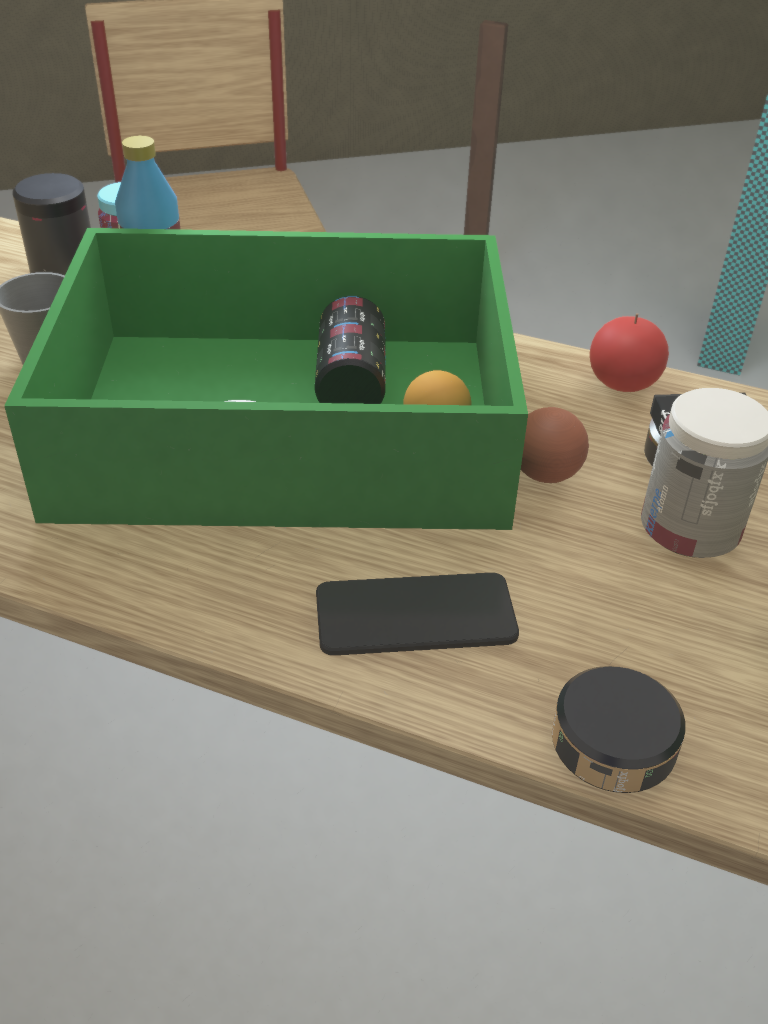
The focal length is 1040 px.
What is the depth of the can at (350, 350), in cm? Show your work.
Actual size ≈ 6.3 cm
Edge pixels: (317, 350), (384, 350)
Size in the image = 384 - 317 = 67 px
Distance from the camera = focal length × actual size / size in the image = 1040 × 6.3 / 67 = 97.8 cm
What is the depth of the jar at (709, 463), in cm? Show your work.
Actual size ≈ 13.7 cm
Edge pixels: (687, 556), (728, 390)
Size in the image = √((728 - 687)² + (556 - 390)²) = 171 px
Distance from the camera = focal length × actual size / size in the image = 1040 × 13.7 / 171 = 83.3 cm
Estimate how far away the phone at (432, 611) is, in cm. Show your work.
Actual size ≈ 14.9 cm
Edge pixels: (318, 619), (512, 607)
Size in the image = √((512 - 318)² + (619 - 607)²) = 194 px
Distance from the camera = focal length × actual size / size in the image = 1040 × 14.9 / 194 = 79.9 cm
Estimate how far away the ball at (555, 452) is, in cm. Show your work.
Actual size ≈ 6.3 cm
Edge pixels: (551, 482), (561, 409)
Size in the image = √((561 - 551)² + (482 - 409)²) = 74 px
Distance from the camera = focal length × actual size / size in the image = 1040 × 6.3 / 74 = 88.5 cm
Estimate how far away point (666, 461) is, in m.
0.82
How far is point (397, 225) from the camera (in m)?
3.33
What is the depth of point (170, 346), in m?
1.07
